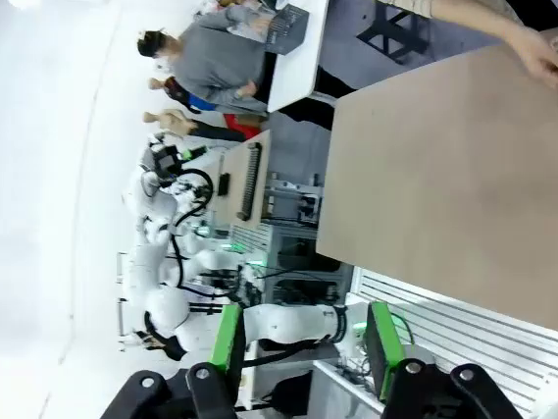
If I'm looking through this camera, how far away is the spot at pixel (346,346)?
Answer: 111.1 cm, roughly.
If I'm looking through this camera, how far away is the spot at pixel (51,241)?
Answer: 454.6 cm, roughly.
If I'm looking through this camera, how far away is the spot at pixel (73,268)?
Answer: 468.4 cm, roughly.
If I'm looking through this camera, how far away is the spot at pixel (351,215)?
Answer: 113.6 cm, roughly.
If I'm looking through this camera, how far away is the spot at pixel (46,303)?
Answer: 449.5 cm, roughly.
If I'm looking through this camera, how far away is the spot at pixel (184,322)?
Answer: 96.2 cm, roughly.
